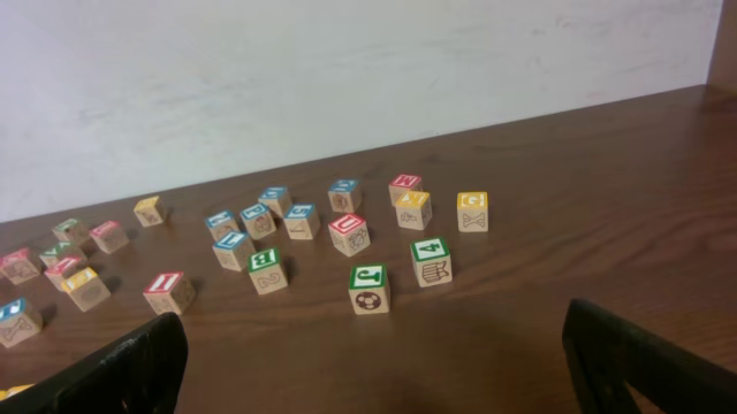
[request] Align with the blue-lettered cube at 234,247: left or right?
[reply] To line up with the blue-lettered cube at 234,247, the gripper must shift left.
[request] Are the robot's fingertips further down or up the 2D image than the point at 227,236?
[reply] The robot's fingertips are further down in the 2D image.
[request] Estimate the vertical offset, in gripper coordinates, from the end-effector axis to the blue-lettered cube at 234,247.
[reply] The gripper's vertical error to the blue-lettered cube at 234,247, expressed in its own frame, is 133 millimeters down.
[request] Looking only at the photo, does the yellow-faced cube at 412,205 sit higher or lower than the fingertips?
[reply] In the photo, the yellow-faced cube at 412,205 appears higher than the fingertips.
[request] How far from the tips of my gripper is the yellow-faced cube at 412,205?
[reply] Distance from the claw tips to the yellow-faced cube at 412,205 is estimated at 309 millimeters.
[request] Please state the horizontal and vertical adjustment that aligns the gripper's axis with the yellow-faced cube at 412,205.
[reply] To line the gripper up with the yellow-faced cube at 412,205 in its own frame, it should move 49 millimeters right and 94 millimeters down.
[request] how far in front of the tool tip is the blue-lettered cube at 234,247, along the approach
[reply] Counting only the direction the gripper points, the blue-lettered cube at 234,247 is ahead of the jaw tips by 266 millimeters.
